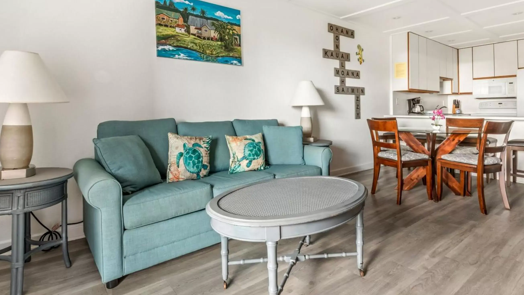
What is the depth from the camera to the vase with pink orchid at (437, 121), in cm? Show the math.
Edges: (436, 109), (439, 131)
True size across the view ≈ 26.7 cm
Size in pixels = √((439 - 436)² + (131 - 109)²) = 22 px
Focal length ≈ 300 px
Depth = focal length × true size / size in pixels = 300 × 26.7 / 22 = 364.1 cm
